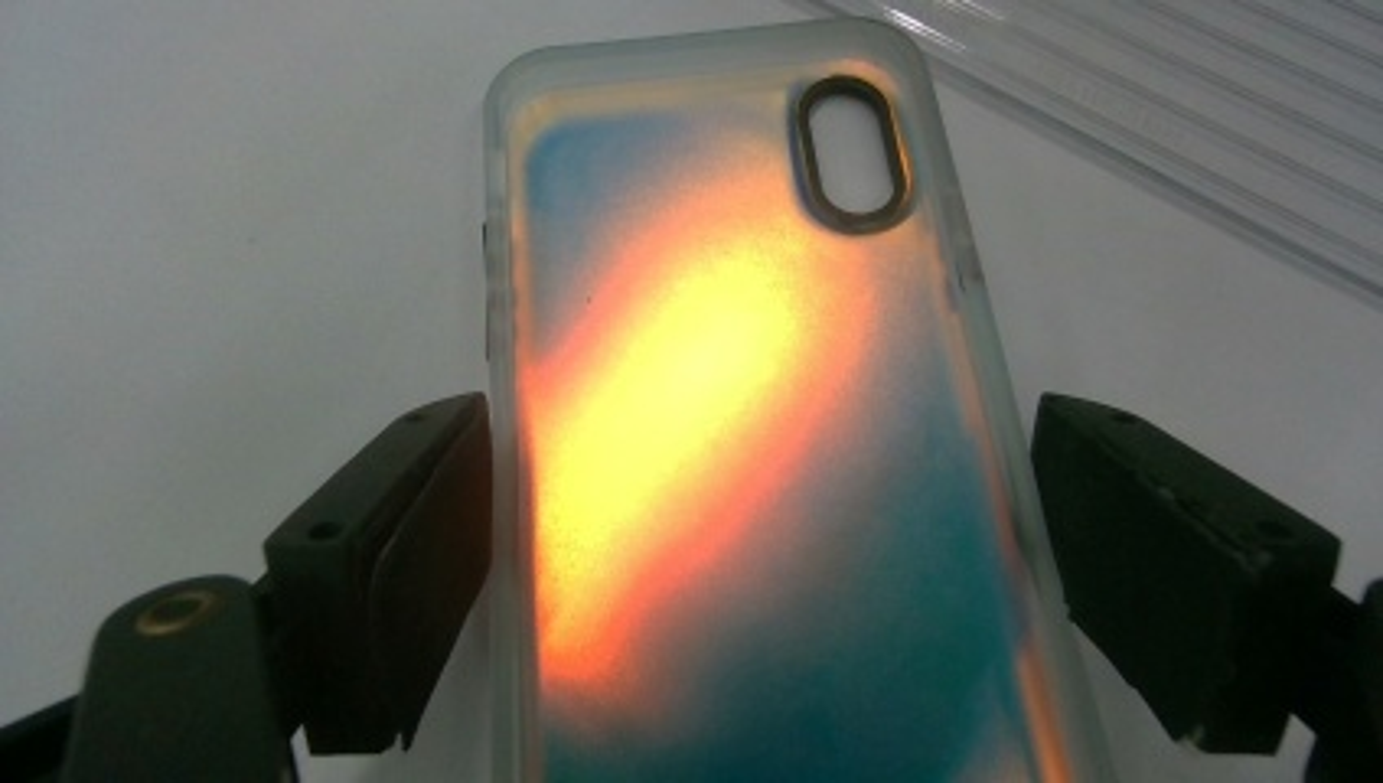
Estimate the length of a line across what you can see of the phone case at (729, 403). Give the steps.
Physical size ~ 6.5 cm
Edge pixels: (493, 406), (1012, 400)
Size in the image = sqrt((1012 - 493)**2 + (406 - 400)**2) = 519 px
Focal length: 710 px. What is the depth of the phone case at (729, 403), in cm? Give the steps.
Depth = focal length * physical size / size in the image = 710 * 6.5 / 519 = 8.9 cm
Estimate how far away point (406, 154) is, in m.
0.121
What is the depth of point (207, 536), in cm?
9.9
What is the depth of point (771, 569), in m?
0.082
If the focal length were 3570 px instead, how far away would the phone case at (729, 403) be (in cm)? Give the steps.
Depth = focal length * physical size / size in the image = 3570 * 6.5 / 519 = 44.7 cm
